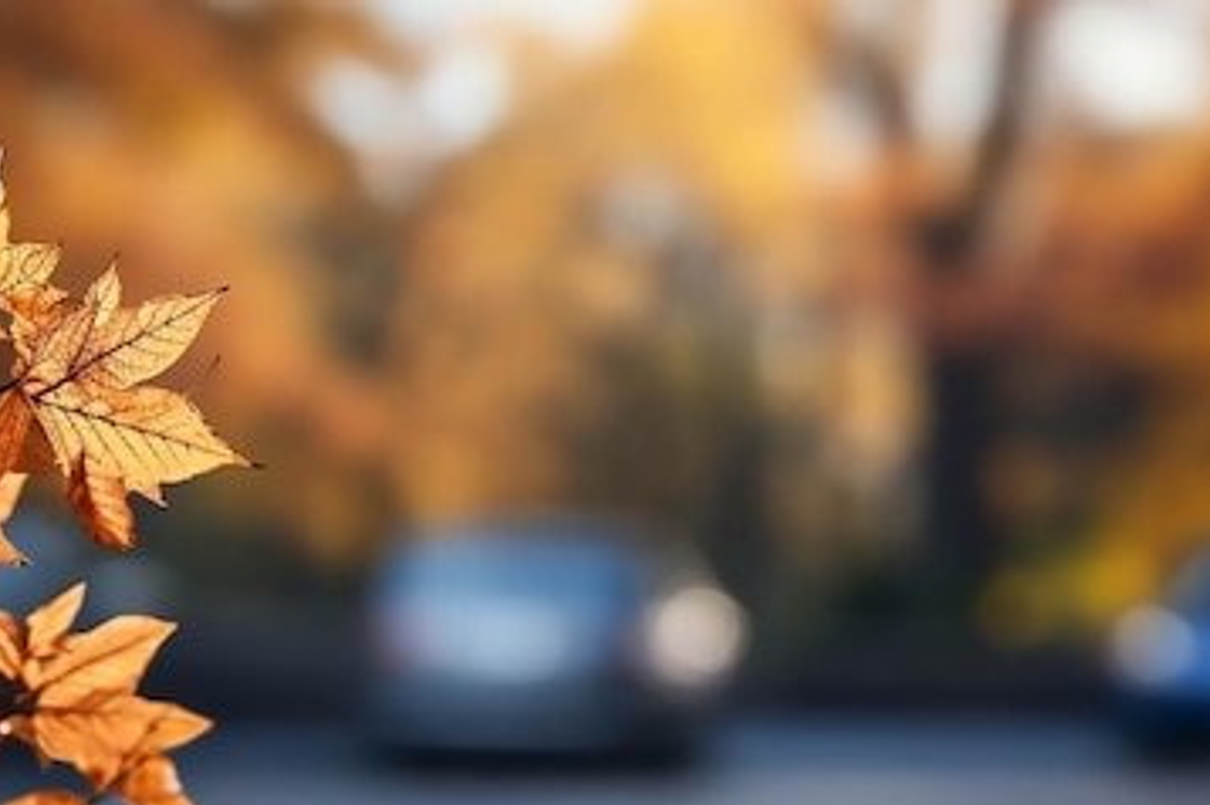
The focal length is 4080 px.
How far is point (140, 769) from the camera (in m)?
1.378
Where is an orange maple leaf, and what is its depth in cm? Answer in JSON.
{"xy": [109, 400], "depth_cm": 123.1}
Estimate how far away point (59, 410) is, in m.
1.228
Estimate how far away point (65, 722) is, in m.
1.365
